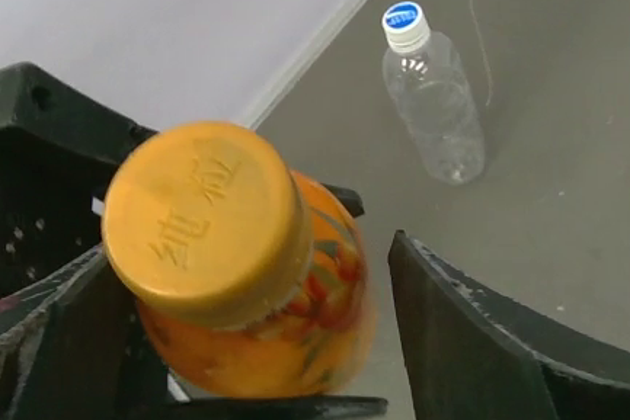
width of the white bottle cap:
1.1 inches
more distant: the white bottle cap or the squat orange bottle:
the white bottle cap
